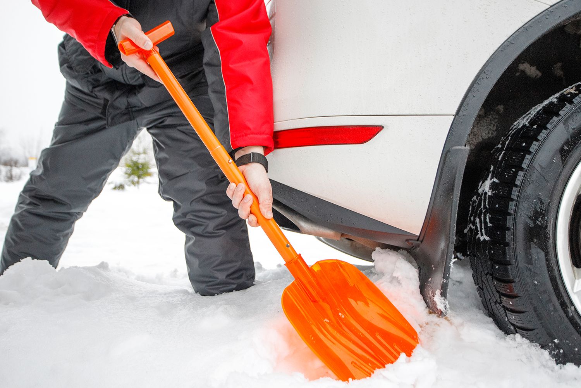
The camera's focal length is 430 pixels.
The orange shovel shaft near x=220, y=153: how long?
Around 25.2 inches, longest side.
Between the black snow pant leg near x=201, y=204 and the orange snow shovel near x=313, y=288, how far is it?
Just about 14.6 inches.
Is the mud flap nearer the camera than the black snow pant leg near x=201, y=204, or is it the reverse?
The mud flap, by the look of it.
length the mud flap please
That's around 11.5 inches.
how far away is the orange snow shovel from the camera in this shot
35.0 inches or so.
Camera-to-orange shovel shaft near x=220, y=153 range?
Looks like 33.7 inches.
